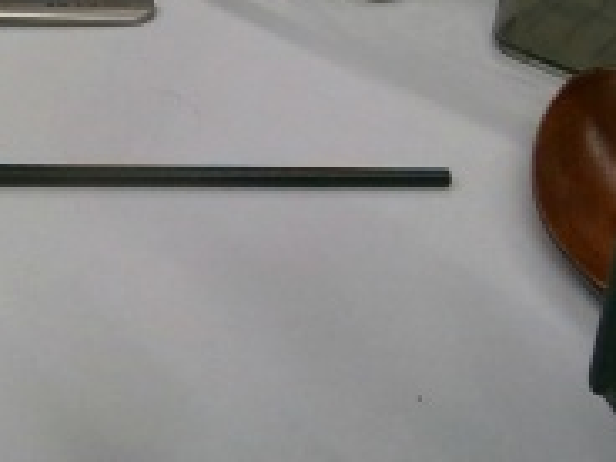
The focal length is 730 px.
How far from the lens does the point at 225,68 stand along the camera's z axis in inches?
8.65

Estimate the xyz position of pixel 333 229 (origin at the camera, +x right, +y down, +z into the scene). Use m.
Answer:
(0.005, -0.001, 0.179)

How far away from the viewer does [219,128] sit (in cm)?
20.2

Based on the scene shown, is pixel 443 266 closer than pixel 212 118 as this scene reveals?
Yes

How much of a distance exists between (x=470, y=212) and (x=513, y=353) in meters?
0.038

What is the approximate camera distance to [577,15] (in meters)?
0.199

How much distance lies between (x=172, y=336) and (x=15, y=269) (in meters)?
0.046

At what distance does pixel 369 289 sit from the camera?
168mm

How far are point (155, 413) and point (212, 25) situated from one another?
13.6cm

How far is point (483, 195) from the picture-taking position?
7.27 inches

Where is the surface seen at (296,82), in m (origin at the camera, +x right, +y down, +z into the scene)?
(-0.004, -0.044, 0.214)

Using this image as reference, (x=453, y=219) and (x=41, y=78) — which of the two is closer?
(x=453, y=219)

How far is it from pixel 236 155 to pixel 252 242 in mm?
30

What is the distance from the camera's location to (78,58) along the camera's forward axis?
0.226 m

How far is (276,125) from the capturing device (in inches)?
7.97

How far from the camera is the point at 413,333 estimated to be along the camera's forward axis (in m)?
0.160

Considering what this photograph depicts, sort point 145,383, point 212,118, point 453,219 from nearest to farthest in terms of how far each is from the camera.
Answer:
1. point 145,383
2. point 453,219
3. point 212,118

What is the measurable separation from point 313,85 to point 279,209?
49 millimetres

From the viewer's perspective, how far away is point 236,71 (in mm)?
218

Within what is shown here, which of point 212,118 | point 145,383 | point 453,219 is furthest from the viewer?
point 212,118

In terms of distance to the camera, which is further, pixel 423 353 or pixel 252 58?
pixel 252 58

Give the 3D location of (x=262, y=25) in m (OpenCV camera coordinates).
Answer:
(-0.015, -0.067, 0.233)

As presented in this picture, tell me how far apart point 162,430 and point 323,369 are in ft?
0.115
